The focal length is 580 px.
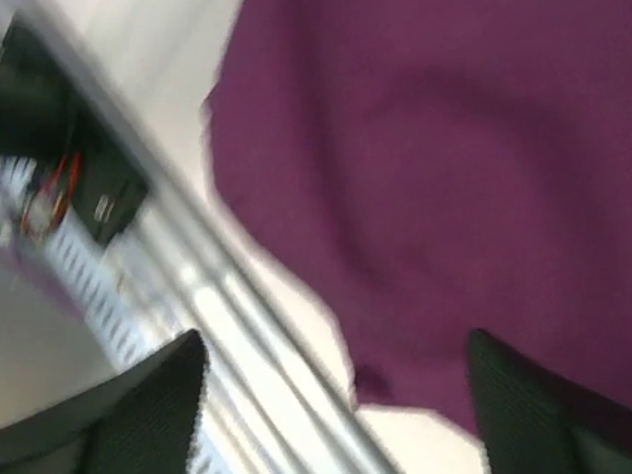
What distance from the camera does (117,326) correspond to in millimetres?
424

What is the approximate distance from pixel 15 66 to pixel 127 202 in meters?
0.164

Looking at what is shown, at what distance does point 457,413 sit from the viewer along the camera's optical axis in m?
0.274

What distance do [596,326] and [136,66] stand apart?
330mm

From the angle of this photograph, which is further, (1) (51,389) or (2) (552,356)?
(1) (51,389)

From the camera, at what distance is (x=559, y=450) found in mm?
87

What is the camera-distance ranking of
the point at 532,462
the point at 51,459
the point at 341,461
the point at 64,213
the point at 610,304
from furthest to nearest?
the point at 64,213 → the point at 341,461 → the point at 610,304 → the point at 532,462 → the point at 51,459

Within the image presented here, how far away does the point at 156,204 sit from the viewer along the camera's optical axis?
397 millimetres

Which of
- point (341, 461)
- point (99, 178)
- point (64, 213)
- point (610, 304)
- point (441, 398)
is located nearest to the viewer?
point (610, 304)

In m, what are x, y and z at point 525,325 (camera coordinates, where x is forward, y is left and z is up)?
(0.252, -0.093, -0.039)

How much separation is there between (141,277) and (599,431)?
0.365 m

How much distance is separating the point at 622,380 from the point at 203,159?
26.4 cm

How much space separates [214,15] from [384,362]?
0.232 m

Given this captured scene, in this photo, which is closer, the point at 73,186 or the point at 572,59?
the point at 572,59

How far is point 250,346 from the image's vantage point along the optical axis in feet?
1.156

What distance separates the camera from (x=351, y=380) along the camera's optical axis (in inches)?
12.06

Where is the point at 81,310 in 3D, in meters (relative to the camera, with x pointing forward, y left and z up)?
(0.450, 0.181, -0.057)

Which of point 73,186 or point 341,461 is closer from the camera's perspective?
point 341,461

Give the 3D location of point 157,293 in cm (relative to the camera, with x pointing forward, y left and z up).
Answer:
(39.8, 10.8, -3.9)

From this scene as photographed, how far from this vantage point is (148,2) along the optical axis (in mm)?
395

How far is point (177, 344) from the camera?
0.134 meters

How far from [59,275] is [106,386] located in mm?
395

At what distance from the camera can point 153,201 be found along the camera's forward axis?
399 millimetres
